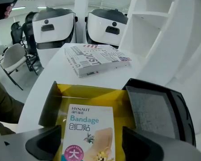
The distance between the lens and the small blue-and-white bandage package at pixel (x=87, y=142) is 0.077 m.
The distance separating the yellow-lined open container at pixel (x=125, y=97) and point (x=135, y=112) is roughly 0.058 m.
The 3D distance between the small blue-and-white bandage package at pixel (x=87, y=142) and point (x=91, y=101) comes to 0.084 m.
The depth of the yellow-lined open container at pixel (x=125, y=97) is 0.152 m.
Along the camera's viewing axis, point (x=135, y=112) is 0.095 m out.
The Euclidean distance from point (x=41, y=94) to point (x=53, y=121) measures 0.089 m.
Along the camera's viewing axis, point (x=41, y=94) is 0.133 m out.
